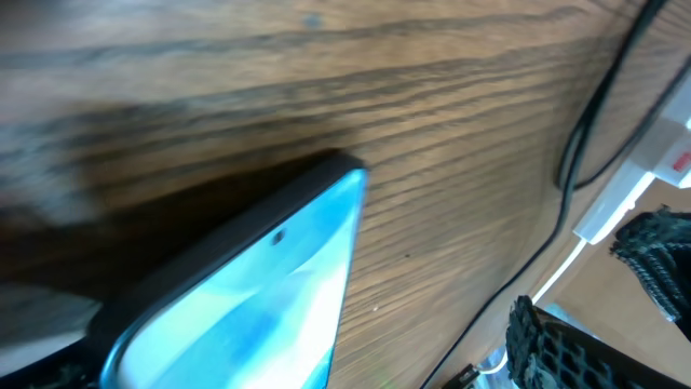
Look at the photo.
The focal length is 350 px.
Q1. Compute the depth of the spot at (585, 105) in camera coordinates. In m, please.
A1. I'd say 0.199 m.

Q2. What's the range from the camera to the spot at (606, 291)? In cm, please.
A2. 74.9 cm, roughly.

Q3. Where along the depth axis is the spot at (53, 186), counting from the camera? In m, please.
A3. Close to 0.062 m.

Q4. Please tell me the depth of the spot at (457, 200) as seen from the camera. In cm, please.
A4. 17.0 cm.

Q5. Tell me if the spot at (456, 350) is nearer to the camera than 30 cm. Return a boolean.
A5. false

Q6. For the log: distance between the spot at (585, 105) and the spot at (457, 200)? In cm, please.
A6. Close to 10.3 cm.

